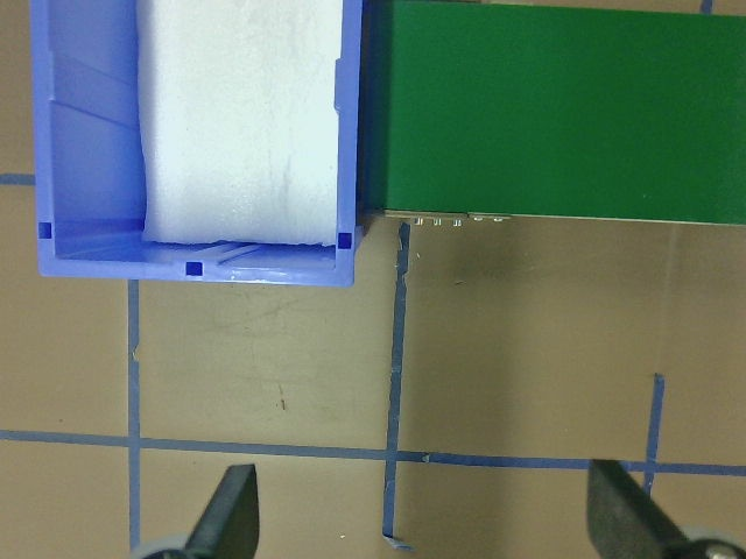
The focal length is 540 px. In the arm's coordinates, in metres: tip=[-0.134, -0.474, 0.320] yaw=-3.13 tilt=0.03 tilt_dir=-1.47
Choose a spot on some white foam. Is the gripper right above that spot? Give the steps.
White foam: at (239, 122)
Spot straight below the gripper: (394, 314)
Offset right in the image ≈ -0.121 m
Offset up in the image ≈ 0.163 m
Image right, in the arm's axes = (cos(yaw), sin(yaw)) = (cos(-3.13), sin(-3.13)) = (-1.000, -0.012)
Image up, in the arm's axes = (-sin(yaw), cos(yaw)) = (0.012, -1.000)
Move = offset right × image right + offset up × image up = -0.121 × (-1.000, -0.012) + 0.163 × (0.012, -1.000) = (0.123, -0.162) m
Goal = tip + move = (-0.134, -0.474) + (0.123, -0.162) = (-0.011, -0.636) m
Distance to move = √(0.123² + (-0.162)²) = 0.203 m
Lined up (within 0.02 m)? 0.203 ≥ 0.02, so no
